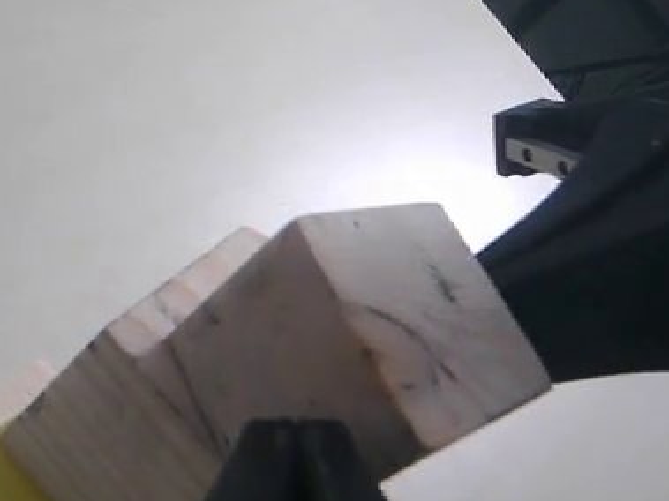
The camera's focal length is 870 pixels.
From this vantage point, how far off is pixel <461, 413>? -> 12.8 centimeters
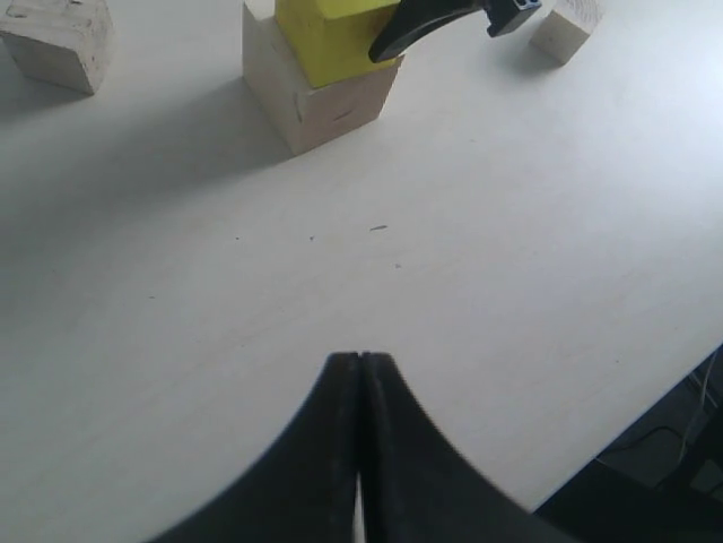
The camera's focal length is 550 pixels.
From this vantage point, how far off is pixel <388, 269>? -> 40.5 centimeters
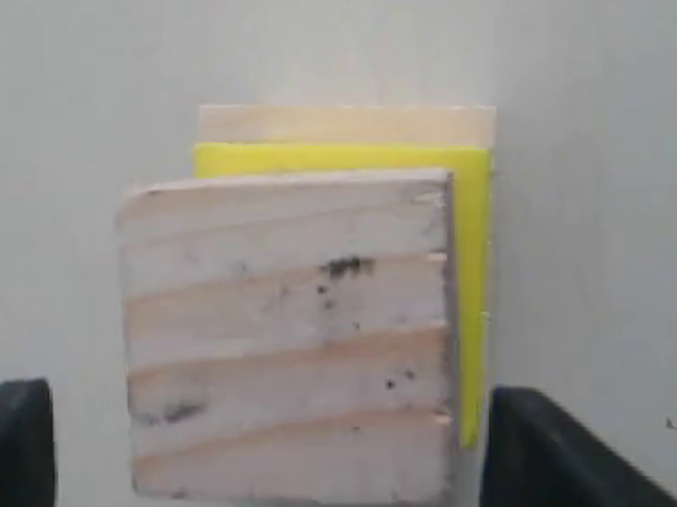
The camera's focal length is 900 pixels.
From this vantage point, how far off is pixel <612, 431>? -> 31.8 centimeters
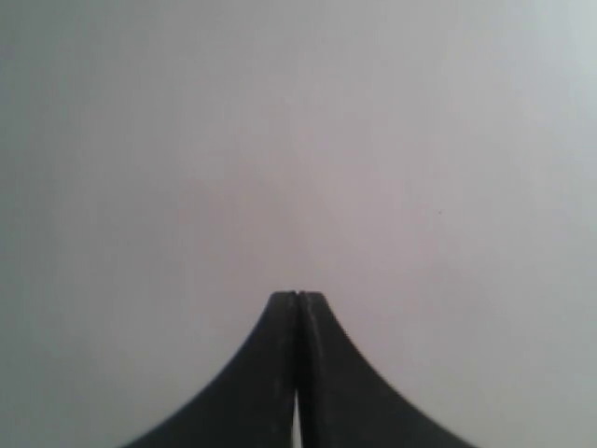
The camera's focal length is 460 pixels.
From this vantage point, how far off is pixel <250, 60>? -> 71.5 centimeters
